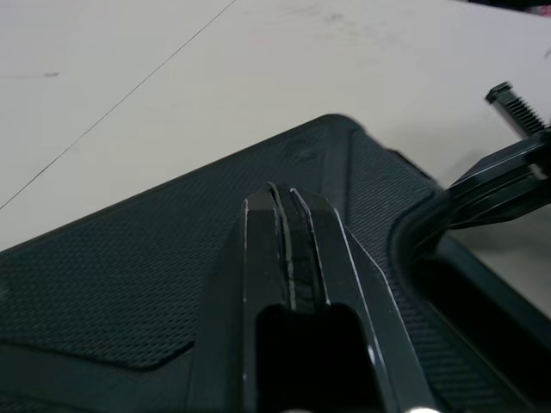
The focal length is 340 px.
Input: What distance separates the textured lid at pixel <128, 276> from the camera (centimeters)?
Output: 10cm
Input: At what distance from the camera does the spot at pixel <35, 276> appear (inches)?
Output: 4in
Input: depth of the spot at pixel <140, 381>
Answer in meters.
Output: 0.07m
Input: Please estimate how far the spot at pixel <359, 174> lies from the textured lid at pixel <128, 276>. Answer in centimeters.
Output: 8cm
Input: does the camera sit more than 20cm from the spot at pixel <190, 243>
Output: No
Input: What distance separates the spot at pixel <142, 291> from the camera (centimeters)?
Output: 9cm
